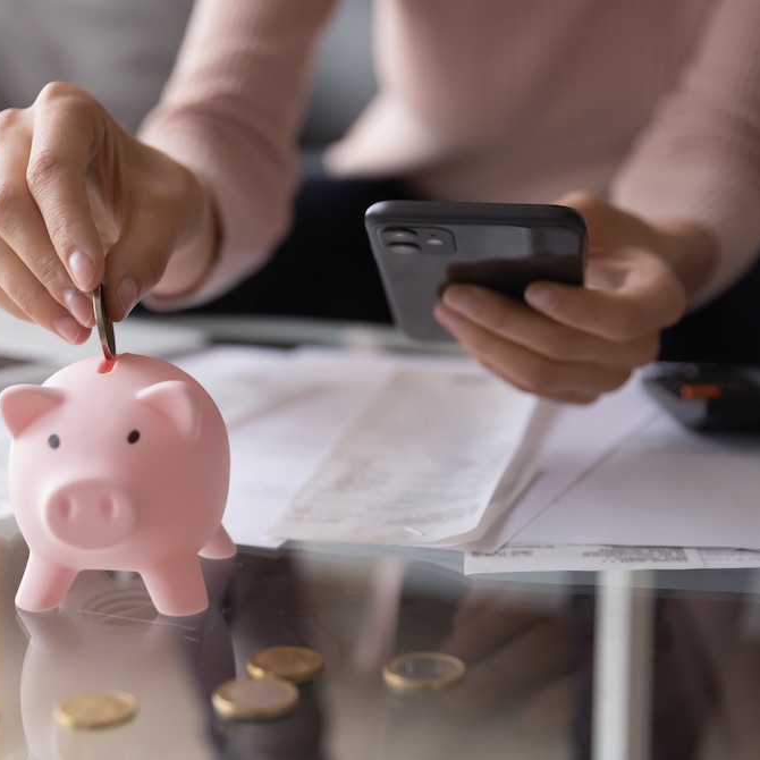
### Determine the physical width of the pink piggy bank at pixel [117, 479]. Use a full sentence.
The width across the pink piggy bank at pixel [117, 479] works out to 0.065 m.

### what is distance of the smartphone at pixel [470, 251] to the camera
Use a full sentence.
The camera's distance to the smartphone at pixel [470, 251] comes out to 0.639 m.

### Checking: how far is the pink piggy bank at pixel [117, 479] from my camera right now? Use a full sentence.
The estimated depth of the pink piggy bank at pixel [117, 479] from the camera is 0.529 m.

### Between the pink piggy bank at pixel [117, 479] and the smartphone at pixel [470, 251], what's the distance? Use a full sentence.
The vector from the pink piggy bank at pixel [117, 479] to the smartphone at pixel [470, 251] has a length of 0.176 m.

